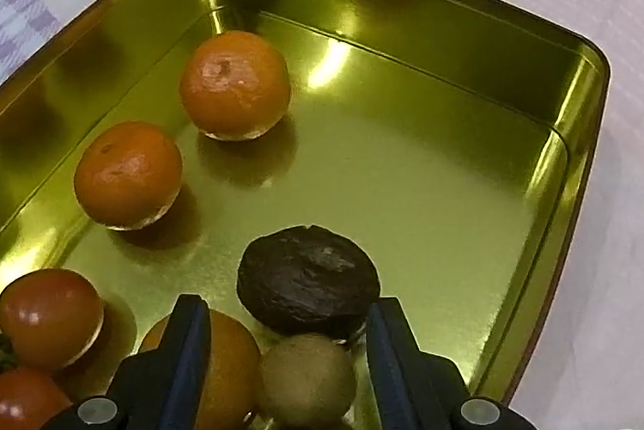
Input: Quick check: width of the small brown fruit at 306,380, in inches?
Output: It's about 1.0 in across.
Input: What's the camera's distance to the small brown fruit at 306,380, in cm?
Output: Estimated at 12.2 cm.
